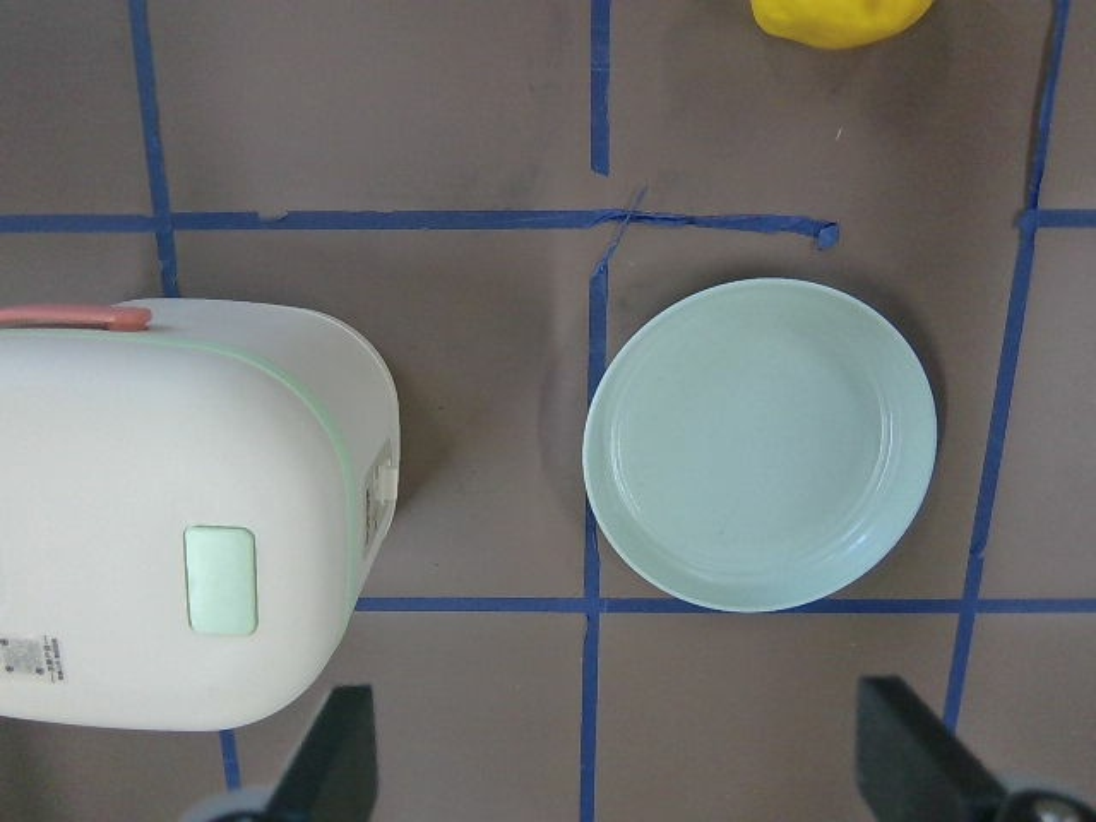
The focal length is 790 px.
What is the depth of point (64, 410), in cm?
28.2
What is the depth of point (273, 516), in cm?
29.4
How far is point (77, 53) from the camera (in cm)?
41.8
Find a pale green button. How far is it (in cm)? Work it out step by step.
Pixel: (218, 552)
Edges: (187, 580), (256, 580)
Size in the image = 256 - 187 = 69 px
Real size ≈ 2.5 cm
Distance = focal length · real size / size in the image = 790 · 2.5 / 69 = 28.6 cm
